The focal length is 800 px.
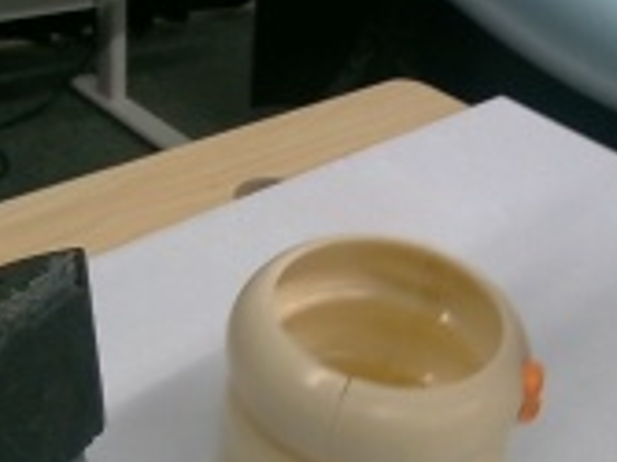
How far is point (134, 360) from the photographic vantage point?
1.233 ft

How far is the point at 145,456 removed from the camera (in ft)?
1.087

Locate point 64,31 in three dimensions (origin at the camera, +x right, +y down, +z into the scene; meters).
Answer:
(-0.629, -0.525, 2.206)

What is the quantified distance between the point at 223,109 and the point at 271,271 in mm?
1777

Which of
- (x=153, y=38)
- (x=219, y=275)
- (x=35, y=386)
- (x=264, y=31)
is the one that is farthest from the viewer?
(x=153, y=38)

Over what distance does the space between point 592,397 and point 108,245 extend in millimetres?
277

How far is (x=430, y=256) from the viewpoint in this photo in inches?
11.58

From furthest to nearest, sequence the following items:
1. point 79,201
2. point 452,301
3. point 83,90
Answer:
point 83,90 → point 79,201 → point 452,301

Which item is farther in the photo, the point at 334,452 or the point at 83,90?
the point at 83,90

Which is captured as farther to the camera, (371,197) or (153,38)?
(153,38)

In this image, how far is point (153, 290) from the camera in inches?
16.45

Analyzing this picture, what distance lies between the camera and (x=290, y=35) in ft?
5.449

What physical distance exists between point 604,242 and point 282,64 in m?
1.277

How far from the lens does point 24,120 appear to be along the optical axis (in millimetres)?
1861

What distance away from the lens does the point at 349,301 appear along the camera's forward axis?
304 mm

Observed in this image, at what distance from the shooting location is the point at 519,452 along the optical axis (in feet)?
1.156

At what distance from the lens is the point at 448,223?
0.503 m

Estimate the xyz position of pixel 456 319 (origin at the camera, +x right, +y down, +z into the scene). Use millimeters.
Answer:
(54, 32, 286)

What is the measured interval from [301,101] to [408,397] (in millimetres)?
1539

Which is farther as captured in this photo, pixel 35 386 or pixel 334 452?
pixel 334 452

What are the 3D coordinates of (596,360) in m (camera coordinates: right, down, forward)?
(0.154, 0.069, 0.411)

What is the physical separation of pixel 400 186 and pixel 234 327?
28.9 centimetres

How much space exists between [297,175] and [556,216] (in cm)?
17.6
